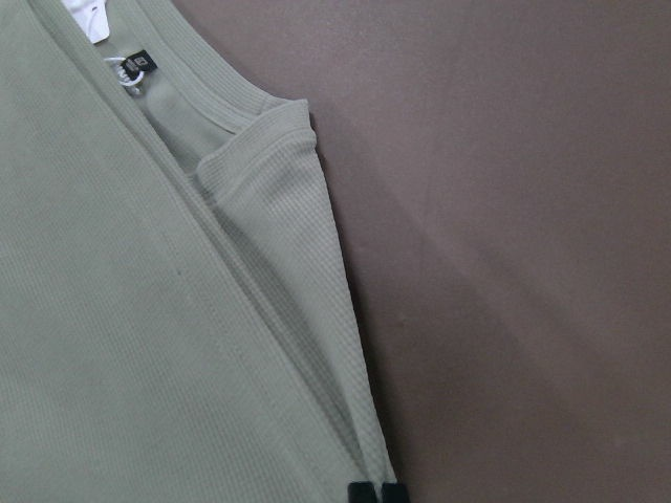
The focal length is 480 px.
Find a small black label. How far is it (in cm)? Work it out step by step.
Location: (138, 62)
Endpoints: (126, 70), (150, 58)
Apparent size = √((150 − 126)² + (70 − 58)²) = 27 px
Physical size ≈ 1.4 cm
Distance from the camera = focal length × physical size / apparent size = 480 × 1.4 / 27 = 24.9 cm
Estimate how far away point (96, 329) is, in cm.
23.0
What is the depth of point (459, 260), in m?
0.199
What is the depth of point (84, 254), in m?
0.237
